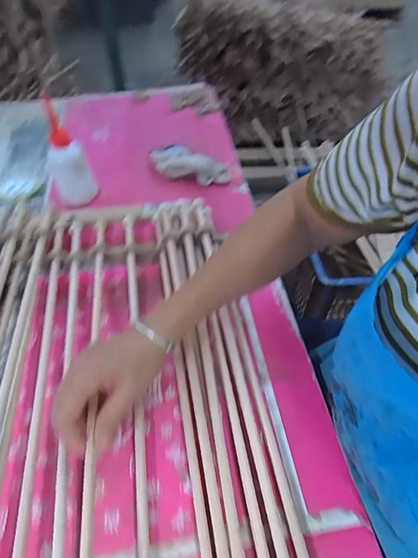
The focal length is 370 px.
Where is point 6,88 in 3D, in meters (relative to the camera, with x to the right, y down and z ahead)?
(-0.683, -0.642, 1.243)

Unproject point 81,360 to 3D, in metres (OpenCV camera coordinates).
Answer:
(-0.125, 0.080, 0.362)

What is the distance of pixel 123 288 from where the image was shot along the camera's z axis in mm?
515

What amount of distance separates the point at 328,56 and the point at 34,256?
58.93 inches

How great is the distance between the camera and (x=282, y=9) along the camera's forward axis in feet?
4.727

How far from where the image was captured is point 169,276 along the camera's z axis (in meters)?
0.558

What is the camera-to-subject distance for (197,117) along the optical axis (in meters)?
0.818

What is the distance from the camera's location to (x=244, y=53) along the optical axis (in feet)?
4.842

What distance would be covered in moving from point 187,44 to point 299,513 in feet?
4.825

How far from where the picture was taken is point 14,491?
0.367 metres

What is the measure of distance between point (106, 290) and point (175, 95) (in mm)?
545

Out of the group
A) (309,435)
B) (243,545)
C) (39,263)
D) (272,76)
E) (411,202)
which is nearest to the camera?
(411,202)

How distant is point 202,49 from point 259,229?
1305 millimetres

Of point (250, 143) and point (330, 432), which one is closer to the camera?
point (330, 432)

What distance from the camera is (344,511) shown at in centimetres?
34.3

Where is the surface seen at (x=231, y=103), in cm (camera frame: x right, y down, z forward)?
(9.6, -74.9, 157.9)

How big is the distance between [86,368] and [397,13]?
8.913 ft

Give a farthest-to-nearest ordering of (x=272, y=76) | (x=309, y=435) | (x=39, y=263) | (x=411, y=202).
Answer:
(x=272, y=76) → (x=39, y=263) → (x=309, y=435) → (x=411, y=202)

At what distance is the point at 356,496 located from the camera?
349 mm

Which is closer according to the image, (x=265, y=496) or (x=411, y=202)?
(x=411, y=202)

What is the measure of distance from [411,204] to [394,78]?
1.751m

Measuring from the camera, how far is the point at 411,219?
0.297 m

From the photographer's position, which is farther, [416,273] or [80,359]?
[80,359]
